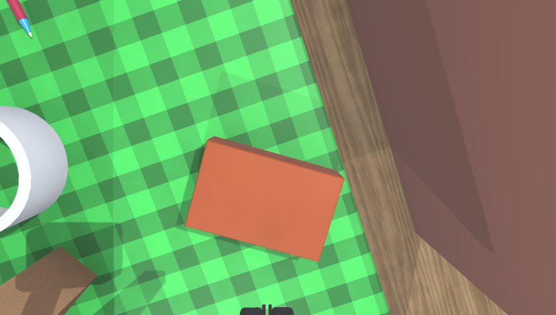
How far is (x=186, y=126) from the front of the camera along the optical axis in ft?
1.013

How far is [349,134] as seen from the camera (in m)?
1.138

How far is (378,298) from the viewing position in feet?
1.085

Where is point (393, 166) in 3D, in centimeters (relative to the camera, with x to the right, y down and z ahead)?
(34.7, 2.7, 115.3)

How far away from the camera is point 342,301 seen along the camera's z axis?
331 mm

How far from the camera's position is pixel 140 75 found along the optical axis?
30.3 cm

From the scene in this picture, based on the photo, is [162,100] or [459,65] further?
[459,65]

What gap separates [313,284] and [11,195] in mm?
262

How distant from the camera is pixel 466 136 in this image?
0.646 metres

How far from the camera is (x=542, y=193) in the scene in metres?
0.494

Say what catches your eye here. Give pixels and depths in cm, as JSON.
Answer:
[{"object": "box", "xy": [264, 198], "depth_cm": 28.0}]

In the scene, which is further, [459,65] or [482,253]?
[482,253]

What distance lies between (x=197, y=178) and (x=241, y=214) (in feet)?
0.135

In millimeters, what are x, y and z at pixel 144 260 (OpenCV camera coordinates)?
(-113, 87, 323)

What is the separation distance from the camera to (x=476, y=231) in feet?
2.415

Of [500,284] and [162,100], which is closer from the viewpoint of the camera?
[162,100]

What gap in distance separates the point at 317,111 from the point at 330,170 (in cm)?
4.9

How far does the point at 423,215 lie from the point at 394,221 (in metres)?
0.148
